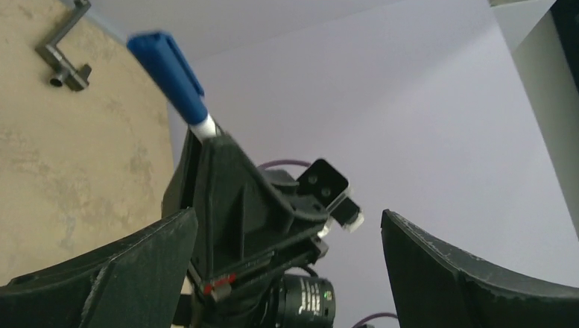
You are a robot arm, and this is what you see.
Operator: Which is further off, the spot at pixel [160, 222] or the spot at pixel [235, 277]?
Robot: spot at pixel [235, 277]
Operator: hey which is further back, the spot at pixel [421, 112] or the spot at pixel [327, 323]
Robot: spot at pixel [421, 112]
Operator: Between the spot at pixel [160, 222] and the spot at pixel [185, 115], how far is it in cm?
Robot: 4.3
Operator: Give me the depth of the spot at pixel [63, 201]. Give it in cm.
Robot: 53.3
